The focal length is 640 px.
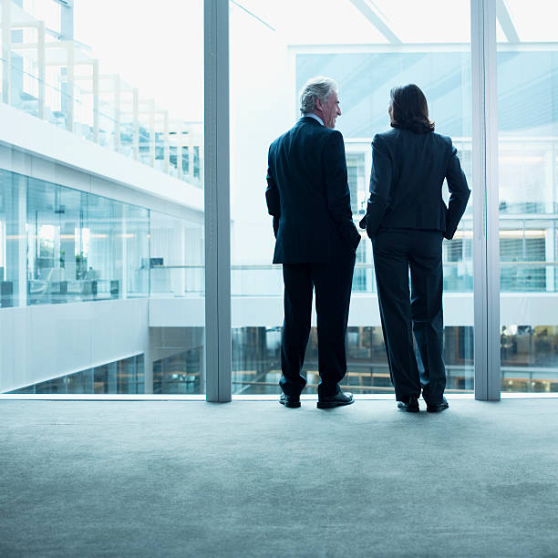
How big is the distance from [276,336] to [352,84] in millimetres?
1424

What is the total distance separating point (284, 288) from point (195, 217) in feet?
2.16

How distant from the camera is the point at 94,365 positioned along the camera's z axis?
11.6 ft

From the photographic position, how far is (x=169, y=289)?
138 inches

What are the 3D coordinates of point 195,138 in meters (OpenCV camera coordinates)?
(-0.45, -0.76, 3.47)

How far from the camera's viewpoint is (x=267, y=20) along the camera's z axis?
3.51 m

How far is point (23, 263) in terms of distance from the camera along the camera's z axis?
11.8 ft

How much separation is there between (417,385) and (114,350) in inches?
64.3

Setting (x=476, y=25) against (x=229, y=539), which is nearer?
(x=229, y=539)

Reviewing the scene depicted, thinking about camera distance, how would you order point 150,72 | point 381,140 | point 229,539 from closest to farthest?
point 229,539 < point 381,140 < point 150,72

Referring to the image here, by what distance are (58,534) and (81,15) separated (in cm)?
302

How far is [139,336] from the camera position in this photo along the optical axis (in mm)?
3494

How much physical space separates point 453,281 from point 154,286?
1.61m

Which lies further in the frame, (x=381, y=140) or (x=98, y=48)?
(x=98, y=48)

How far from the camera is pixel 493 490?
5.95ft

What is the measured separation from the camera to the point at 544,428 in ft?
8.65

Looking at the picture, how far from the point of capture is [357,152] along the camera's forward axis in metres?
3.43

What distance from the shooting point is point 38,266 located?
3.60 metres

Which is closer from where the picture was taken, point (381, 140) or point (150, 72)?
point (381, 140)

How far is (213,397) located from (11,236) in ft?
4.81

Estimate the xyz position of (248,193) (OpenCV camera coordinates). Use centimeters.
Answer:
(-16, -46, 345)

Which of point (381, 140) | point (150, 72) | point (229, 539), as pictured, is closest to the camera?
point (229, 539)

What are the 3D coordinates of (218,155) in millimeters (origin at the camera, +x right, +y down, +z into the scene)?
(-321, -654, 3396)
